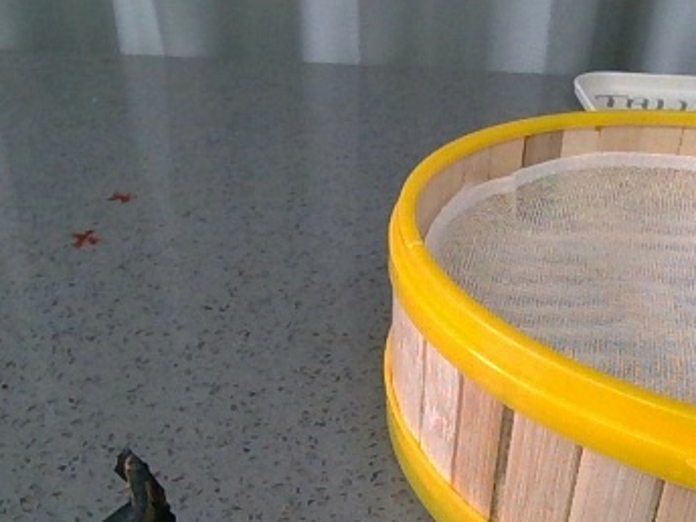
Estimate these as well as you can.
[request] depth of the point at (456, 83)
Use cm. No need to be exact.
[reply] 65
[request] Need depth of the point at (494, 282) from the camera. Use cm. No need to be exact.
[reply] 28
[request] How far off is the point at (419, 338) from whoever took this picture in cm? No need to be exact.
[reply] 21
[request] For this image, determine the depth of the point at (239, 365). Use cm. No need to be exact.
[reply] 29
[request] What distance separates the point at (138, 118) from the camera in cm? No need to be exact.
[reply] 55
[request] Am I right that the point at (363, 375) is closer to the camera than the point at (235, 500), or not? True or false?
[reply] False
